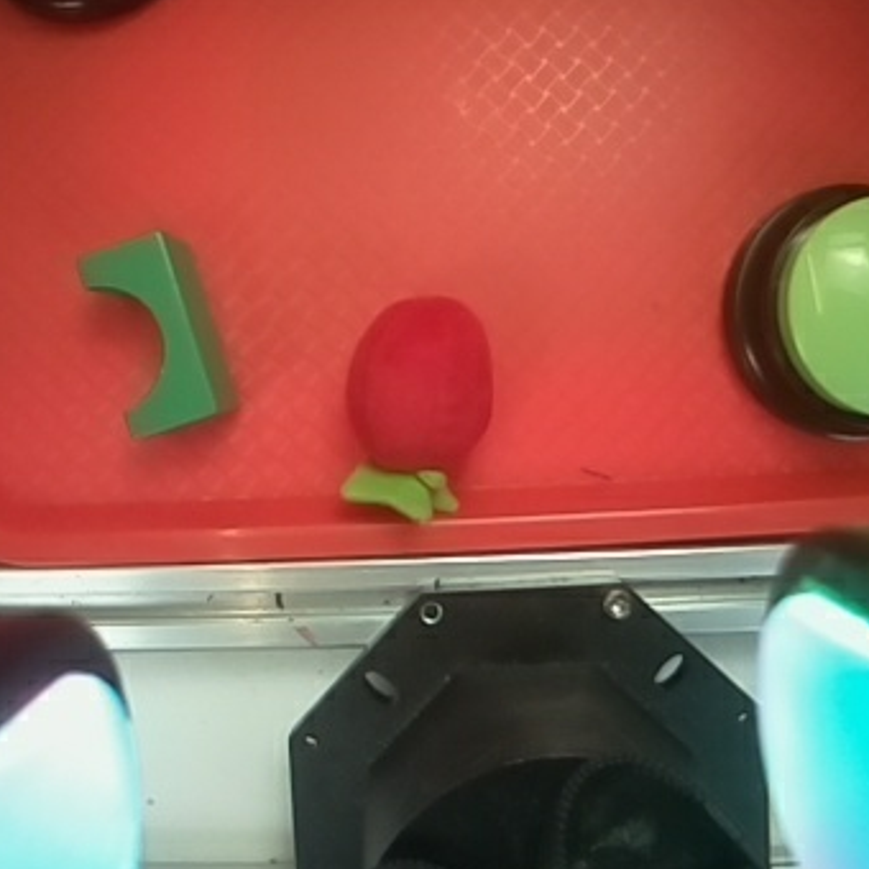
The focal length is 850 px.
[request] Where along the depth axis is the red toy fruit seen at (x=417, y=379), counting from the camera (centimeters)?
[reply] 24.7 centimeters
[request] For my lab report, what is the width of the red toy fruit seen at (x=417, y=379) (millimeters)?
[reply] 43 millimeters
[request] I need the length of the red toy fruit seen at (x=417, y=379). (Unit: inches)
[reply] 2.6 inches
